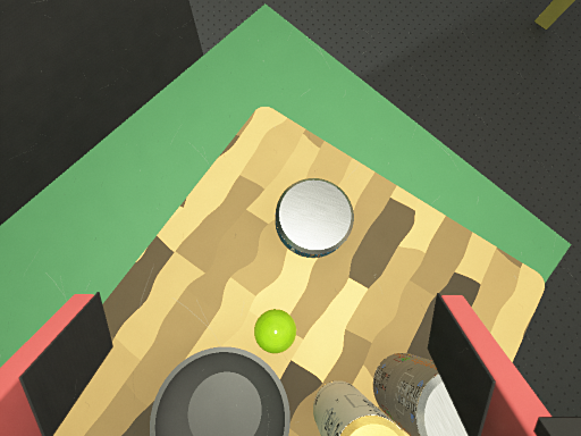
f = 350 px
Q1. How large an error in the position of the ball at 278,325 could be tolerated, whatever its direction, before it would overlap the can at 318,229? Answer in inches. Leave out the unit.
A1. 2.4

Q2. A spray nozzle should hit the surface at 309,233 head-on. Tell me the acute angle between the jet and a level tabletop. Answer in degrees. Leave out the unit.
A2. 90

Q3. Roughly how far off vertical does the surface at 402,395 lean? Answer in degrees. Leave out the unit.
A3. 0

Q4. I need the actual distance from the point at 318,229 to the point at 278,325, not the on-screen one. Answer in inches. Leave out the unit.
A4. 4.1

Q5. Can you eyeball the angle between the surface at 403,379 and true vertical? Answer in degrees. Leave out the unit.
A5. 0

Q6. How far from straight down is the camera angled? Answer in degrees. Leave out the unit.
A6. 15

